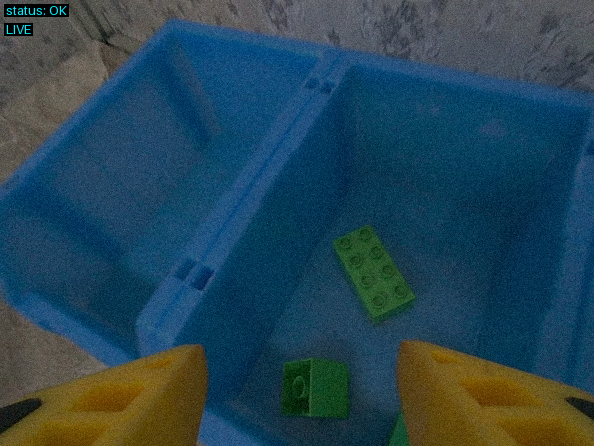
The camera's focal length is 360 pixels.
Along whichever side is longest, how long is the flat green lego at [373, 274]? 7cm
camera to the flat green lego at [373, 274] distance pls 25cm
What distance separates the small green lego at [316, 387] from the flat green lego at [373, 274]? 8cm
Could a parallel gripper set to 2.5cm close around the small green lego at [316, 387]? no
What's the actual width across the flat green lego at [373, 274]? 3cm
